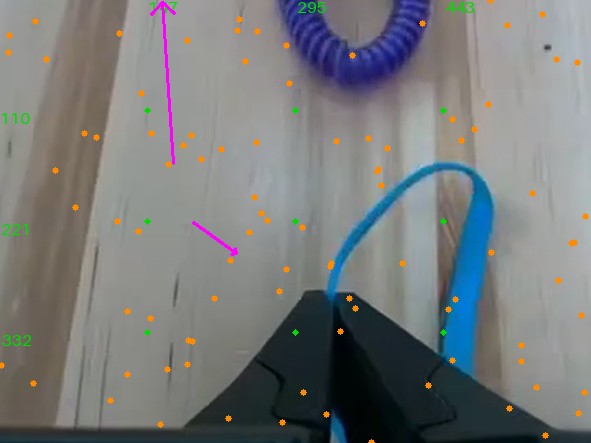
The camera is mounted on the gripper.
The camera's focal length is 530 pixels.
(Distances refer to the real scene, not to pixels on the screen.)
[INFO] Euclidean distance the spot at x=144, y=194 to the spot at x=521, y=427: 0.104 m
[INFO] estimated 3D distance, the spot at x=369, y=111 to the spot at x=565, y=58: 0.061 m
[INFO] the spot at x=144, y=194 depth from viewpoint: 0.135 m
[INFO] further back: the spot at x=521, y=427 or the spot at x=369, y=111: the spot at x=369, y=111
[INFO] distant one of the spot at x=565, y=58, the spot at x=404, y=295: the spot at x=565, y=58
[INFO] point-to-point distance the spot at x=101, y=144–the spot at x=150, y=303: 0.044 m
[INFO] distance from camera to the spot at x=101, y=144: 0.138 m
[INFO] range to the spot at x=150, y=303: 0.127 m
